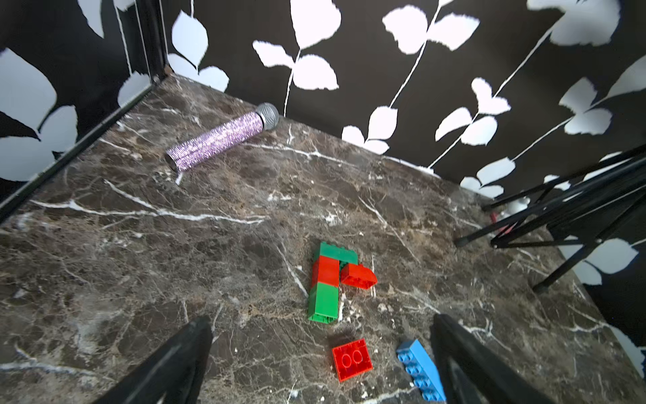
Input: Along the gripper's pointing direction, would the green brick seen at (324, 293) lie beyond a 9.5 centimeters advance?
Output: Yes.
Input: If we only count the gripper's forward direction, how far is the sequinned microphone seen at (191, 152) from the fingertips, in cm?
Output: 28.9
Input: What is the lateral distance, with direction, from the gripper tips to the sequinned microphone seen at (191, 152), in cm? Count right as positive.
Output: -19.9
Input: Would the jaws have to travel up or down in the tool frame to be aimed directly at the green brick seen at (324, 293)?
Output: down
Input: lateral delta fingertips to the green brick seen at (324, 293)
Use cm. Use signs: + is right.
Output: +0.9
